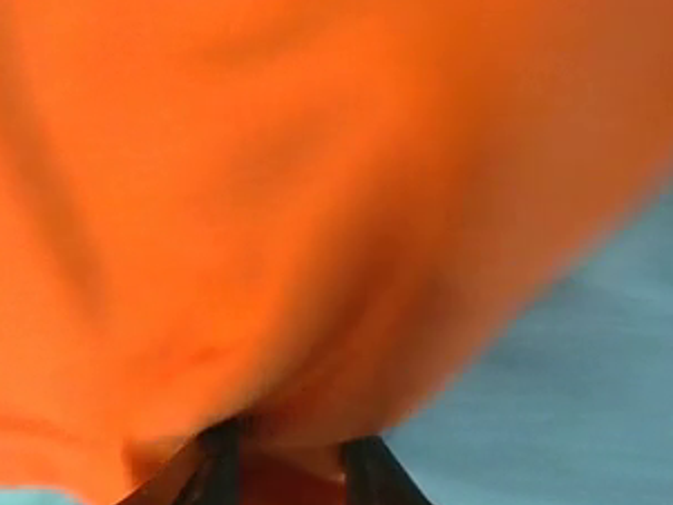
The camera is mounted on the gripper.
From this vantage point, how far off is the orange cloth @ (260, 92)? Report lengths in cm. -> 11.0
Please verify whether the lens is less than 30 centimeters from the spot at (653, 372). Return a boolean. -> True
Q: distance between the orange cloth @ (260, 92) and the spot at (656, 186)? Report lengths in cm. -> 4.8
